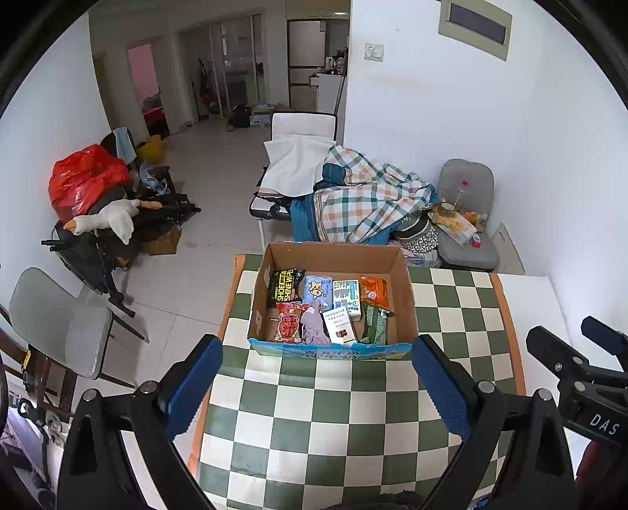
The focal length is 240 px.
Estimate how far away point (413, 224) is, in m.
1.13
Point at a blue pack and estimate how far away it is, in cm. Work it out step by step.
Position in the image: (317, 285)
Edge pixels: (303, 293), (332, 293)
Span in pixels = 332 - 303 = 29 px
True span ≈ 7.1 cm
Distance = focal length · true span / span in pixels = 240 · 7.1 / 29 = 58.8 cm
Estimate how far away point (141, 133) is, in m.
2.45
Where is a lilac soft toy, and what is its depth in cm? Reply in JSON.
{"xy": [314, 335], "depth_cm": 50.7}
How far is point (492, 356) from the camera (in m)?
0.50
